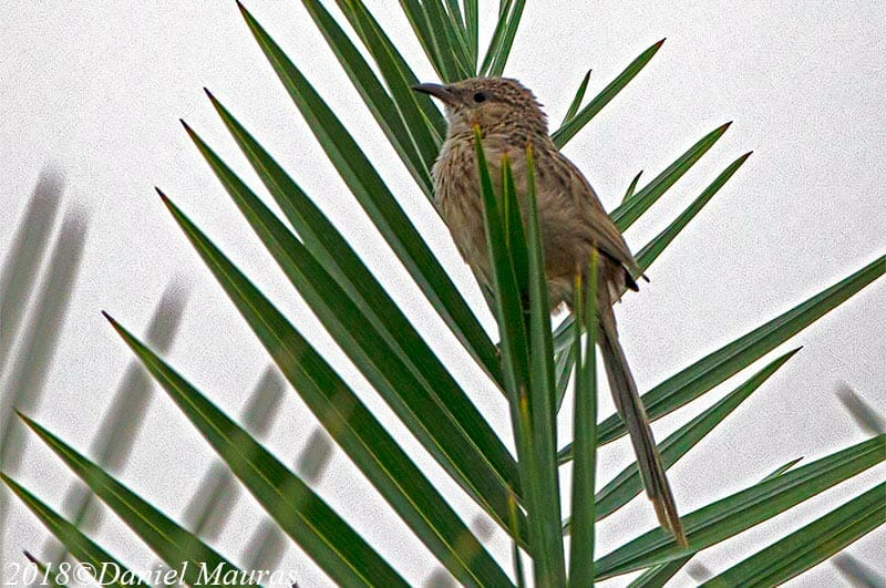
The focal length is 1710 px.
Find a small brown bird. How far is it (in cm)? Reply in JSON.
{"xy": [557, 227], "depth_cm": 85.8}
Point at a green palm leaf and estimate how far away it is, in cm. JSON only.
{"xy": [603, 98], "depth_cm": 71.3}
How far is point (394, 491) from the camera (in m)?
0.50
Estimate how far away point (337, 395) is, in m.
0.49
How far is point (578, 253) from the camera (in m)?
0.85
